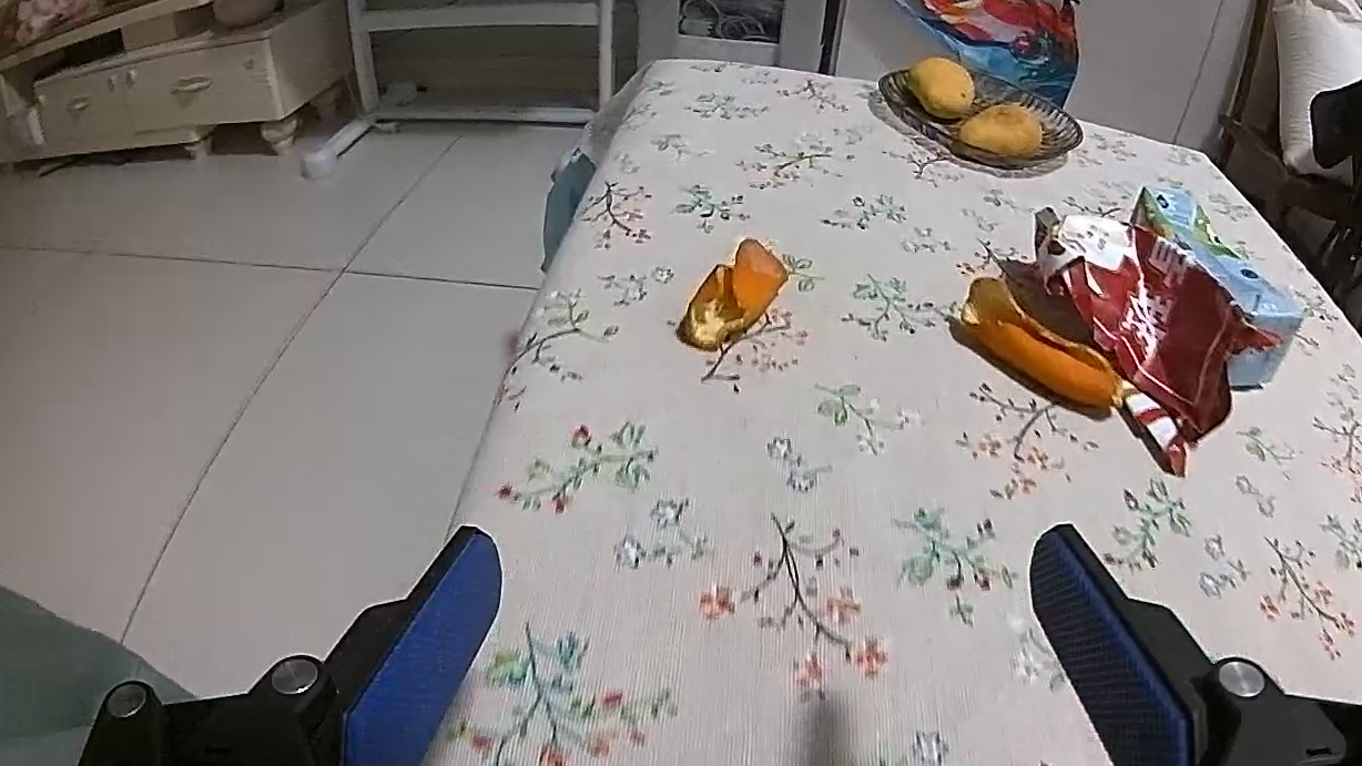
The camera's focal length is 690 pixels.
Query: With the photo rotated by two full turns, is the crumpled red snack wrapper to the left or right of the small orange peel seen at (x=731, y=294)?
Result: right
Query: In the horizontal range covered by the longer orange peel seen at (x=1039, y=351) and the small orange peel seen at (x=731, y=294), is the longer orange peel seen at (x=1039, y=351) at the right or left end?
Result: right
